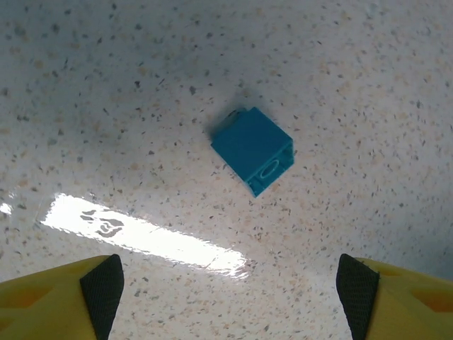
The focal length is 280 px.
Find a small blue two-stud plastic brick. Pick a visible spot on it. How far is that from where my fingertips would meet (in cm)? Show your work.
Where the fingertips would meet: pixel (230, 270), depth ~ 9.3 cm
Small blue two-stud plastic brick: pixel (257, 149), depth ~ 13.6 cm
Forward = object depth - fingertip depth = 13.6 - 9.3 = 4.3 cm
Right of the fingertips ~ 1.4 cm
Down from the fingertips ~ -4.4 cm
Total distance = sqrt(forward**2 + right**2 + down**2) = sqrt(4.3**2 + 1.4**2 + (-4.4)**2) = 6.3 cm
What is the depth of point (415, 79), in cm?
18.2
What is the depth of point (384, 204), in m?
0.203
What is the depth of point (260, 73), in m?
0.153
